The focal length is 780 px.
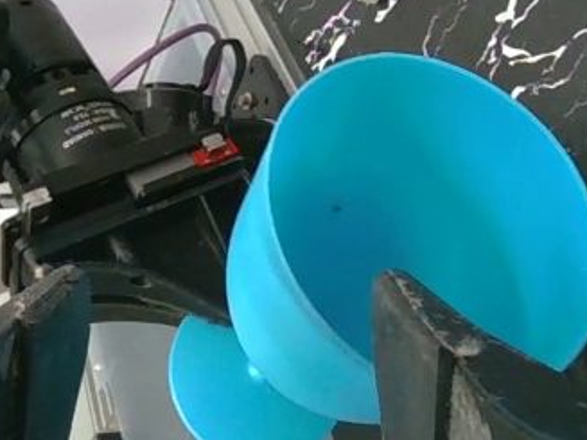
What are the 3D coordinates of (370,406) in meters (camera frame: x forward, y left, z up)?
(0.192, -0.019, -0.045)

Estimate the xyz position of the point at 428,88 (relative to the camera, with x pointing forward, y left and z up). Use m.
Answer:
(0.200, -0.034, 0.034)

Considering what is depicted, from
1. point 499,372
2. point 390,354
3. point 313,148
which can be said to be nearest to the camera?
point 499,372

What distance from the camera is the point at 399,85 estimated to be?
199 millimetres

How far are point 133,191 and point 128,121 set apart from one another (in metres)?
0.043

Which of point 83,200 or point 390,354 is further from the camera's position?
point 83,200

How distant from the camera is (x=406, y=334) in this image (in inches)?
4.34

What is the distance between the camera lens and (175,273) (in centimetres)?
30.7

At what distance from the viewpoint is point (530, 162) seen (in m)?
0.202

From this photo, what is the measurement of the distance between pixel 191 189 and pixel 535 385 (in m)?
0.242

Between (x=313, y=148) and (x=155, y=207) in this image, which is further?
(x=155, y=207)

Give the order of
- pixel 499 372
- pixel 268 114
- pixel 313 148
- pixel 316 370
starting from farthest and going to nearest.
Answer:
pixel 268 114 → pixel 313 148 → pixel 316 370 → pixel 499 372

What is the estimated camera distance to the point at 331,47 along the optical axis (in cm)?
56.0

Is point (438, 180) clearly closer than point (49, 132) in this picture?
Yes

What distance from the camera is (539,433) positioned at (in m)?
0.067

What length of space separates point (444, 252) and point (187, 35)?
59.7 centimetres

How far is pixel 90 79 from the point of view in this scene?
336 mm

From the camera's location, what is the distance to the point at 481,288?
22.1 centimetres

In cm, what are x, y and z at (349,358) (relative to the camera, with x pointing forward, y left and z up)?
(16.7, -1.2, -2.9)

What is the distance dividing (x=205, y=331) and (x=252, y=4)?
41.9 centimetres

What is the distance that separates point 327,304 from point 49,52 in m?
0.187

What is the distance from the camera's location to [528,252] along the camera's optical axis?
0.680 ft

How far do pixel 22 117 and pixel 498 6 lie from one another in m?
0.257
